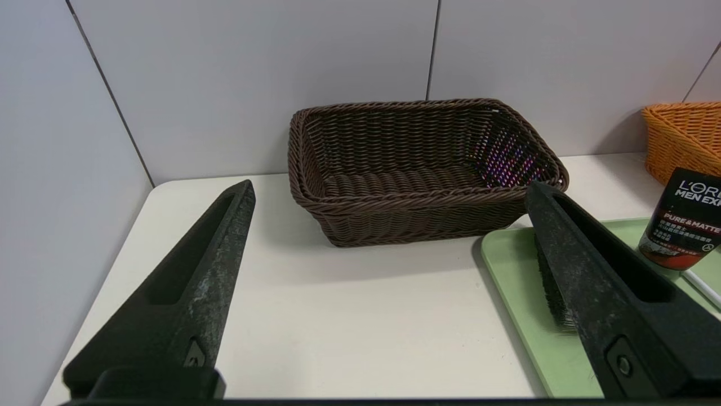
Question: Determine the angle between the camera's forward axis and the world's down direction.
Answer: 49 deg.

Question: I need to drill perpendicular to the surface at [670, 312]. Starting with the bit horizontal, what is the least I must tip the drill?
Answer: 81 deg.

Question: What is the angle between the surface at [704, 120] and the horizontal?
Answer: 71 deg.

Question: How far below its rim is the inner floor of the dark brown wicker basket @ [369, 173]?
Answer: 94 mm.

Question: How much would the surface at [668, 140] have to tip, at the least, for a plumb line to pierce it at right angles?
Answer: 66 deg.

